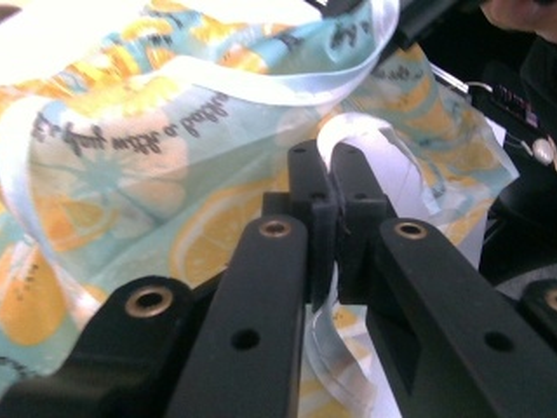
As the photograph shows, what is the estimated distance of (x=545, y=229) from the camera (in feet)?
1.247

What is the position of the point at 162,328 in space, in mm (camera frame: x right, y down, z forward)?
(-16, 16, 53)

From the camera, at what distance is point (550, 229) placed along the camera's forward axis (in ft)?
1.242

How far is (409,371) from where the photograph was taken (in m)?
0.067

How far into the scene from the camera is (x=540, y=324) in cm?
5.4

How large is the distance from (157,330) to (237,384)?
0.016 meters

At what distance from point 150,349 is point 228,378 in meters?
0.013

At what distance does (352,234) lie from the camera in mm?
76

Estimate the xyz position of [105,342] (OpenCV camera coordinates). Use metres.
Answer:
(-0.023, 0.017, 0.050)

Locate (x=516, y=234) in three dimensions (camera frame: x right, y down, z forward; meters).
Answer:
(0.263, 0.028, 0.404)

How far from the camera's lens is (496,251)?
16.00 inches

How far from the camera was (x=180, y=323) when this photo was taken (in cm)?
5.4

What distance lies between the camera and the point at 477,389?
0.041 m

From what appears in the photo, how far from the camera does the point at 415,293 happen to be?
5.9cm

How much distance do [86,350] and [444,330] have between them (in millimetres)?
47
